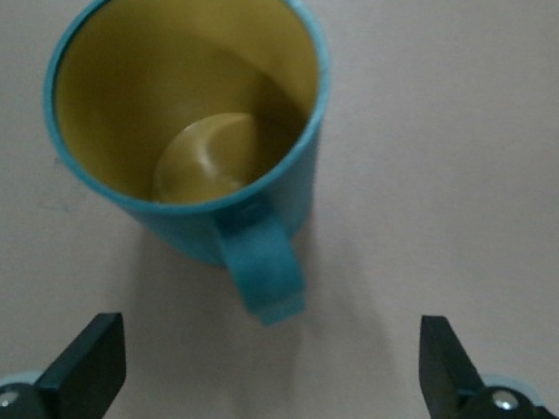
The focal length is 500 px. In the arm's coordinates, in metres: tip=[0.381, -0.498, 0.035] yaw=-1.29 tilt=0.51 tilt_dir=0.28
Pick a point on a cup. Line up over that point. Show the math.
Cup: at (190, 97)
Where the gripper would land: (279, 352)
Error right in the picture ≈ -0.039 m
Error up in the picture ≈ 0.105 m
Picture right, in the arm's axes = (cos(yaw), sin(yaw)) = (cos(-1.29), sin(-1.29)) = (0.277, -0.961)
Picture up, in the arm's axes = (-sin(yaw), cos(yaw)) = (0.961, 0.277)
Move = error right * picture right + error up * picture up = -0.039 * (0.277, -0.961) + 0.105 * (0.961, 0.277) = (0.090, 0.067) m
Goal = tip + move = (0.381, -0.498) + (0.090, 0.067) = (0.471, -0.431) m
Length of the move = sqrt(0.090^2 + 0.067^2) = 0.112 m
Lined up before moving (within 0.02 m)? 0.112 >= 0.02, so no
